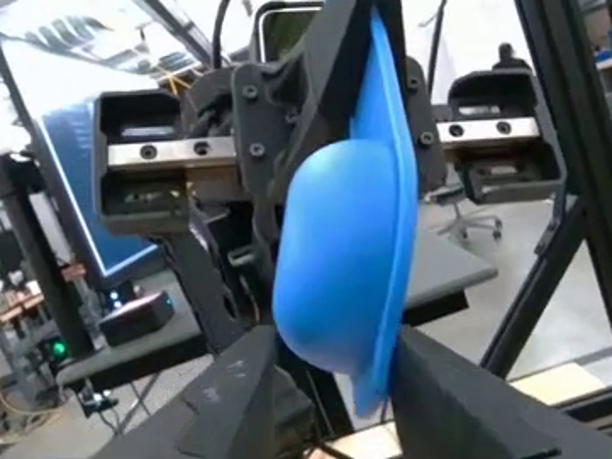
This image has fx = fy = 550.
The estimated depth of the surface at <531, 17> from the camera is 46.6 cm.
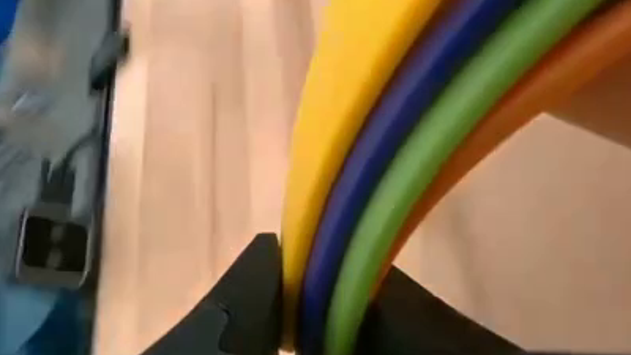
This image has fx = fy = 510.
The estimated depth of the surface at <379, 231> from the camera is 6.7 cm.
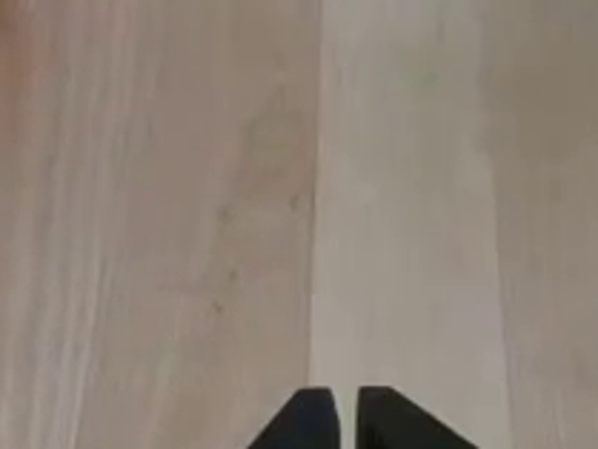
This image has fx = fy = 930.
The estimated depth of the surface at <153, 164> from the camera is 21.7 cm.
